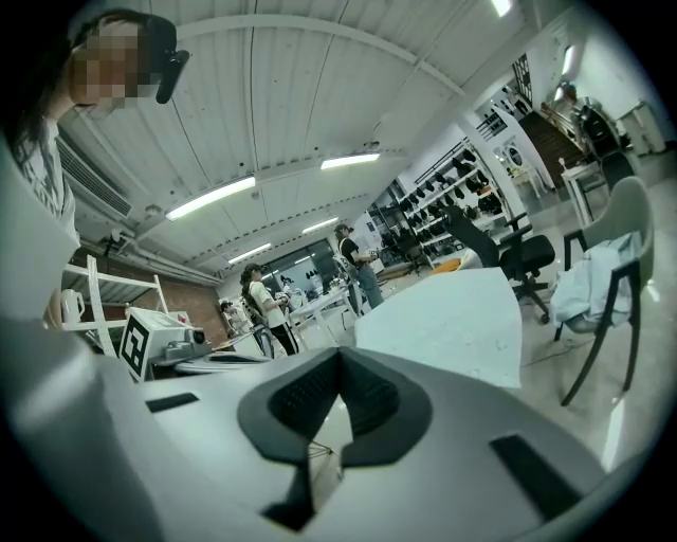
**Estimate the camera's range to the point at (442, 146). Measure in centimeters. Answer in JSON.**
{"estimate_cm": 573.5}

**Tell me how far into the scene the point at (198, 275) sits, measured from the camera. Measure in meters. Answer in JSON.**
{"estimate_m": 3.257}

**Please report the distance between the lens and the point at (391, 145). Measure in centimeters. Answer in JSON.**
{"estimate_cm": 287.4}

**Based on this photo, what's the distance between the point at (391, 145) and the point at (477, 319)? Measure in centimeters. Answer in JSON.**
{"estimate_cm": 390.1}

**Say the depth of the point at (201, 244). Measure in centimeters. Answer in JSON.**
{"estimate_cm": 284.9}

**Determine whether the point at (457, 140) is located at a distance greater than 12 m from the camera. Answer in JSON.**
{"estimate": false}

